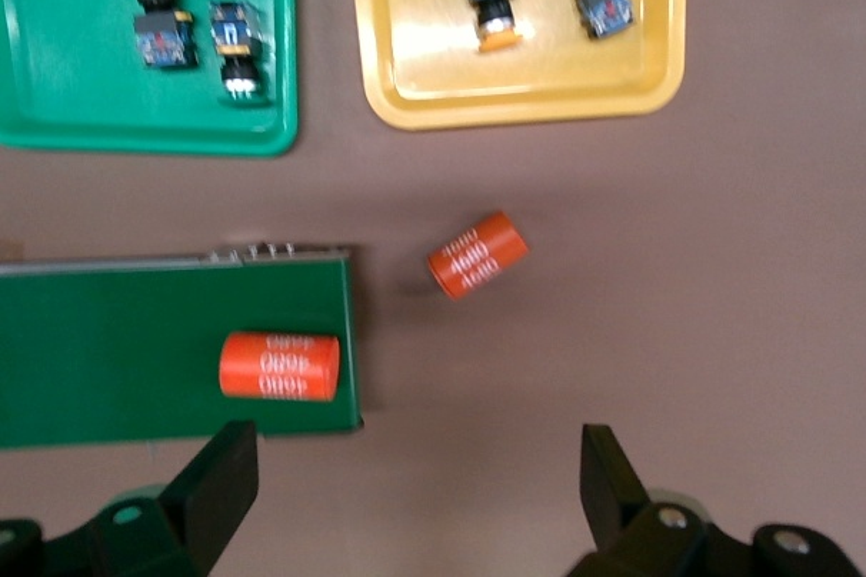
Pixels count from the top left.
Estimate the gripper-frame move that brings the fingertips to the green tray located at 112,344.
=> Left: 26.5 centimetres, down: 5.8 centimetres, forward: 27.1 centimetres.
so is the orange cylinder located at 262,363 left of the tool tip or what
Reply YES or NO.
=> YES.
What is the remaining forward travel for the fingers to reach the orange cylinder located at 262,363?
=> Approximately 25.8 centimetres.
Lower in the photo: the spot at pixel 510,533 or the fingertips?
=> The spot at pixel 510,533.
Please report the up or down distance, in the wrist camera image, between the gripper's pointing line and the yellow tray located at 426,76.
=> Up: 16.0 centimetres.
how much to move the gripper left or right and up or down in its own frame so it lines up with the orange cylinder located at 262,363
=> Left: 14.1 centimetres, down: 6.9 centimetres.
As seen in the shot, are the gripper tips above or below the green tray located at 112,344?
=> Below.
